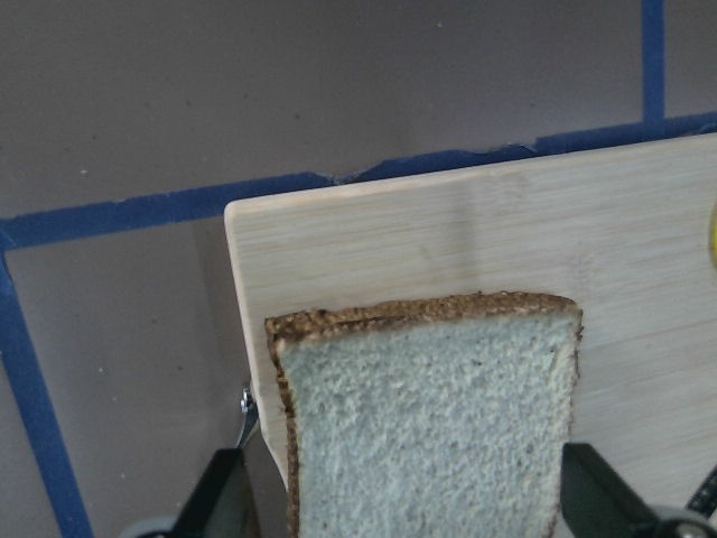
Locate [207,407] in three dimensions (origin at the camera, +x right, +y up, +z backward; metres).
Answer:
(-0.054, -0.049, -0.185)

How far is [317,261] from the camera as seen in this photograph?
0.169 m

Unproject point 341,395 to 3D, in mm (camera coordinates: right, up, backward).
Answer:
(-6, -39, -162)

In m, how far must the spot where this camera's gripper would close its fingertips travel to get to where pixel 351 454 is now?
0.017

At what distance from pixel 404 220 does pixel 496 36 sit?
0.071 m

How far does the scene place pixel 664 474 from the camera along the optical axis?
0.740ft

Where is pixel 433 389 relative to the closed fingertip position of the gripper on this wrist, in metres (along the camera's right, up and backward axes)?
(0.012, 0.018, -0.010)

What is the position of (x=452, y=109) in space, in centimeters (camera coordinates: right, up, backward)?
(3.2, 5.5, -18.1)

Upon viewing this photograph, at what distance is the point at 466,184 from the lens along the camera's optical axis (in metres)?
0.175

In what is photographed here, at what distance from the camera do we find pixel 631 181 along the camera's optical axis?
0.190 meters

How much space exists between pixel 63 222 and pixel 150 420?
0.073 metres

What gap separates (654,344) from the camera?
0.208m

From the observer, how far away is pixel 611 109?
0.195 meters

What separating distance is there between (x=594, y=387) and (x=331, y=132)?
141 millimetres

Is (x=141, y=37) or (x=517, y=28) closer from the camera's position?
(x=141, y=37)

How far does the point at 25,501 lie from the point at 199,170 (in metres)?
0.129

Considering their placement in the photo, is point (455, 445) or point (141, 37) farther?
point (455, 445)

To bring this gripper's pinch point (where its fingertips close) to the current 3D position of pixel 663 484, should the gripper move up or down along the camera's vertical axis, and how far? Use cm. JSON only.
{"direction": "down", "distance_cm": 3.7}

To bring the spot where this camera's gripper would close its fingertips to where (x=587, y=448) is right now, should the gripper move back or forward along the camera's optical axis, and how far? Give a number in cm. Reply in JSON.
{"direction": "back", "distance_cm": 2.3}

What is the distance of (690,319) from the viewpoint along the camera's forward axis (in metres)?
0.209

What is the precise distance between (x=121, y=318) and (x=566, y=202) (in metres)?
0.157

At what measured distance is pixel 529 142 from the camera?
191mm

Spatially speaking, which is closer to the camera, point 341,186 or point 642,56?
point 341,186

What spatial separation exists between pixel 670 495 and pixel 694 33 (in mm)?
193

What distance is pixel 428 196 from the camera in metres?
0.173
